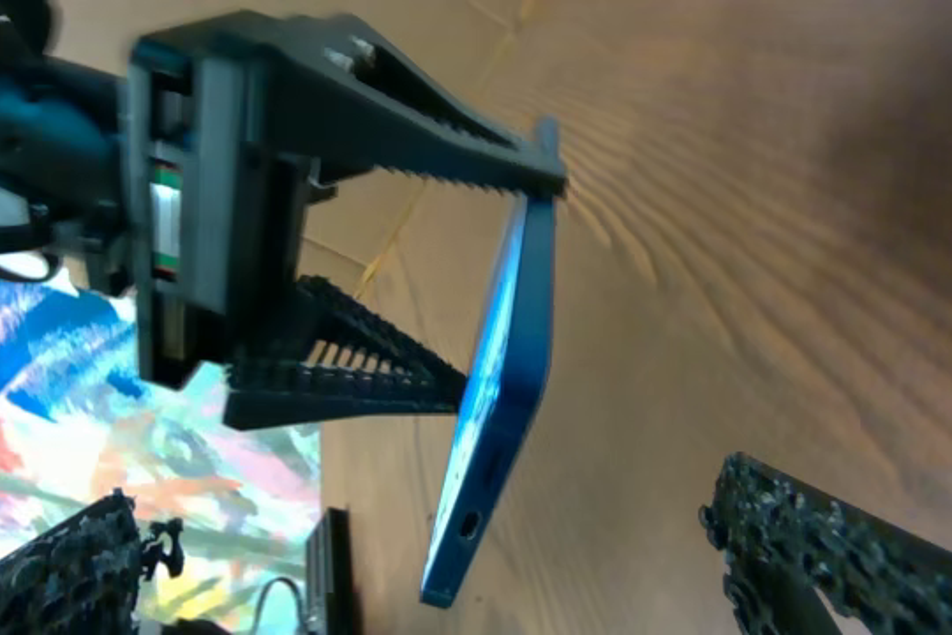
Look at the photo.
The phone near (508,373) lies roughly 3 centimeters from the fingertips.
